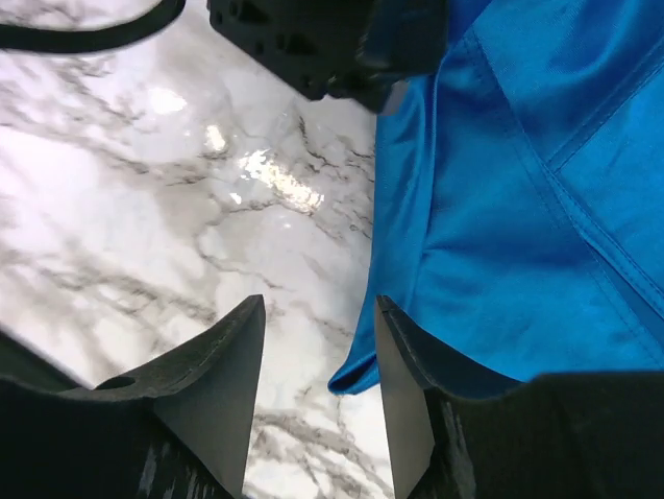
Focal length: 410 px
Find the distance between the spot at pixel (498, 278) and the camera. Depth: 21.0 centimeters.
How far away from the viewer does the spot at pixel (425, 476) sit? Close to 6.8 centimeters.
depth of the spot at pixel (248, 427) It's 12.1 centimeters away.
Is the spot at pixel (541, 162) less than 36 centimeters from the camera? Yes
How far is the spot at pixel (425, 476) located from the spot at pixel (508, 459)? About 3.0 centimeters apart.
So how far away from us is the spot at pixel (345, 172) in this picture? I'd estimate 21.1 centimeters.
